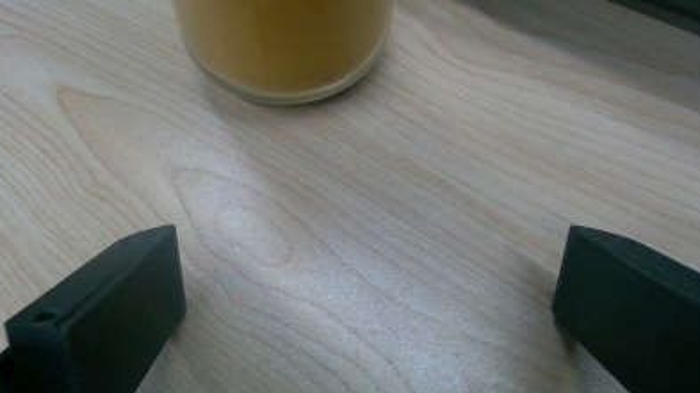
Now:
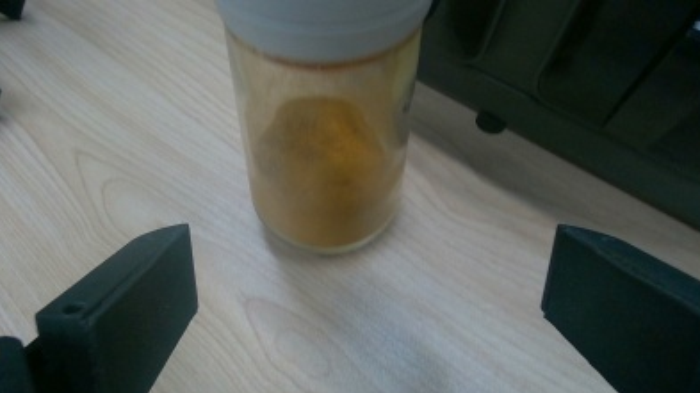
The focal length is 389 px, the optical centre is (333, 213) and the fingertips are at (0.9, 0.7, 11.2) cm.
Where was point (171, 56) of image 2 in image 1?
out of view
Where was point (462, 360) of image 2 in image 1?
[482, 235]
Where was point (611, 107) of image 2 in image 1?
out of view
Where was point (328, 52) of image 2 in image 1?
out of view
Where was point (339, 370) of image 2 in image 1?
[304, 253]
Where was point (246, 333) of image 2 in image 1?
[173, 211]
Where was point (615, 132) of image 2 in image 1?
out of view
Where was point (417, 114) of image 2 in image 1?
out of view
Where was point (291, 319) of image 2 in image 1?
[238, 192]
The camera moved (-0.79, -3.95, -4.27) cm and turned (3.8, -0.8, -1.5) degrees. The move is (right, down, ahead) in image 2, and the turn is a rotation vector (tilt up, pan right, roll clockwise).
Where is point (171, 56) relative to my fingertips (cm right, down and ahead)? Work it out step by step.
Same point in image 1: out of view, so can't triangulate
Depth by eye ≈ 23.3 cm
Right of the camera = (x − centre x) × depth ÷ focal length = (171 − 333) × 23.3 ÷ 389 = -9.7 cm
Down from the camera = (y − centre y) × depth ÷ focal length = (56 − 213) × 23.3 ÷ 389 = -9.4 cm
Offset = (right, down, depth) − fingertips = (-9.7, -9.4, 23.3) − (0.9, 0.7, 11.2) = (-10.6, -10.1, 12.1) cm
Would closing now pinch that exact spot? no
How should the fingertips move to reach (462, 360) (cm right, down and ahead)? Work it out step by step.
Same point in image 1: (482, 235)
Lens distortion: small
Corrected for the turn = (482, 235) rotated by (-3.8, 0.8, 1.5) degrees = (488, 265)
Parallax in y = 265 − 360 = -95 px
Pixels from centre = 265 − 213 = 52 px
Depth = (focal length × move down − pixels from centre × move ahead) ÷ parallax = (389 × (-3.95) − 52 × (-4.27)) ÷ (-95) = (-1536.55 − (-222.04)) ÷ (-95) = -1314.51 ÷ (-95) = 13.8 cm
Right of the camera = (x − centre x) × depth ÷ focal length = (462 − 333) × 13.8 ÷ 389 = 4.6 cm
Down from the camera = (y − centre y) × depth ÷ focal length = (360 − 213) × 13.8 ÷ 389 = 5.2 cm
Offset = (right, down, depth) − fingertips = (4.6, 5.2, 13.8) − (0.9, 0.7, 11.2) = (3.7, 4.5, 2.6) cm
Would closing now pinch that exact spot? no
